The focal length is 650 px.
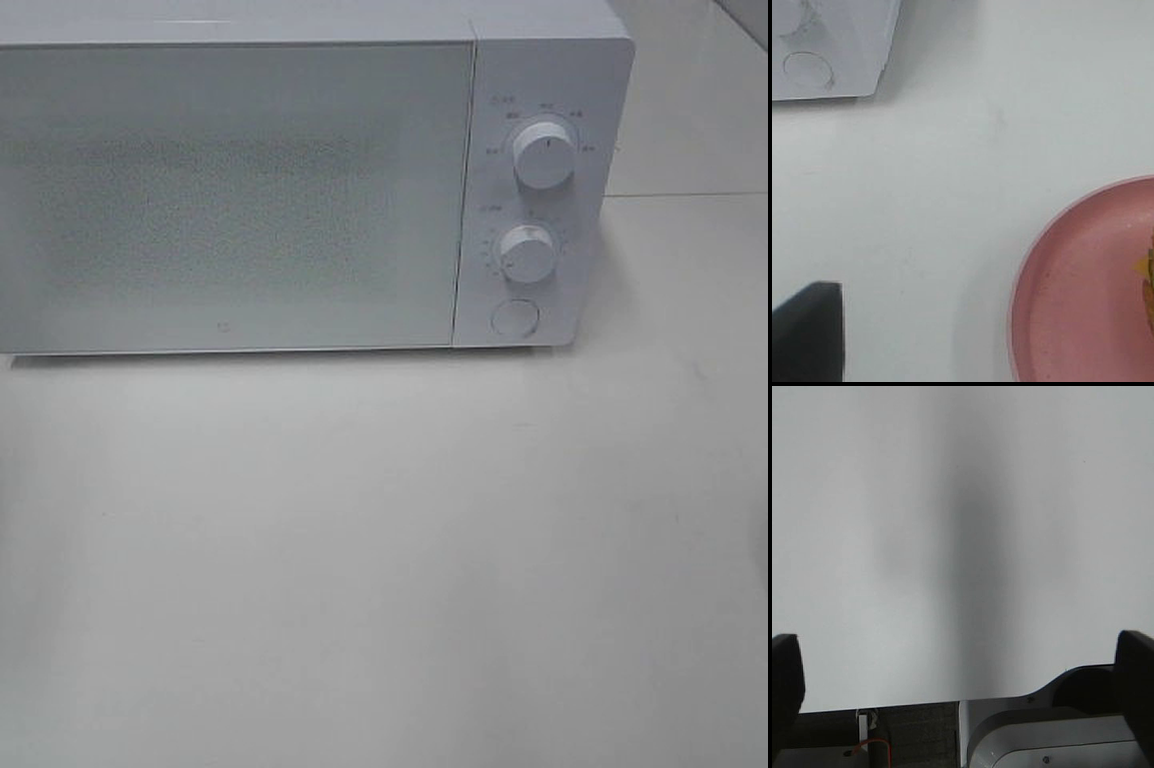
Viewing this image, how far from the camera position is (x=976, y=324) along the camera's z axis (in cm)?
40.2

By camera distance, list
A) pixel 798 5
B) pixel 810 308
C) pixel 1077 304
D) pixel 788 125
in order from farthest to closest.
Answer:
pixel 788 125 → pixel 798 5 → pixel 1077 304 → pixel 810 308

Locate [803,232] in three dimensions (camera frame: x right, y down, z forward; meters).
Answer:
(-0.109, 0.028, 0.471)

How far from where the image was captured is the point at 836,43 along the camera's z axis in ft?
1.644

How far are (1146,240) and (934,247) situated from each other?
0.141 meters

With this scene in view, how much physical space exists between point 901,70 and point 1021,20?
12.5 centimetres

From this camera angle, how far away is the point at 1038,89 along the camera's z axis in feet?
1.764

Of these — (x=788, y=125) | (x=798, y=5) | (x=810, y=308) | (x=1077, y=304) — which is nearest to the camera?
(x=810, y=308)

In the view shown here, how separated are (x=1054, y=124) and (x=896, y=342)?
20.8cm

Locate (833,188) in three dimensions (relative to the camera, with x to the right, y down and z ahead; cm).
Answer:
(-9.4, -0.2, 49.5)

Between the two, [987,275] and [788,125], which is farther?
[788,125]

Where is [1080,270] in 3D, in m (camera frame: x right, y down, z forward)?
(0.074, 0.050, 0.407)

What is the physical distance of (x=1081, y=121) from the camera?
505 mm

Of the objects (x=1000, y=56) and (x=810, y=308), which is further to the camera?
(x=1000, y=56)

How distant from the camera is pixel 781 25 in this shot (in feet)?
1.546

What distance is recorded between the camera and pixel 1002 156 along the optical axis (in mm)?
493

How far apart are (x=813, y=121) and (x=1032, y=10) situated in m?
0.228

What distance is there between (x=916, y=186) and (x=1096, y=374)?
19.3 cm

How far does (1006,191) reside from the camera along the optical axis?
0.469 metres

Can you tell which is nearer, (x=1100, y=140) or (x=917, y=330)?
(x=917, y=330)

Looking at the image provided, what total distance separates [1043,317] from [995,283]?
4.4 cm

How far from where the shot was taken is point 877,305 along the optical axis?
422mm

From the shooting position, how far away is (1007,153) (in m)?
0.493
